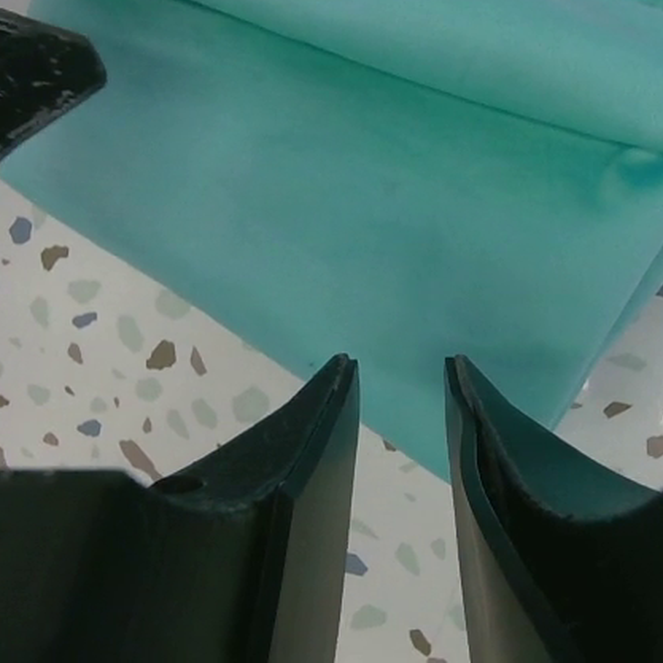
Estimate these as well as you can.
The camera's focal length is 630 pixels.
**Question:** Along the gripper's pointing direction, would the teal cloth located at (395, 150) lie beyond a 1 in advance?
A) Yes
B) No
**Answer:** A) Yes

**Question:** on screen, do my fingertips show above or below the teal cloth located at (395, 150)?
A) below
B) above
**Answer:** A) below

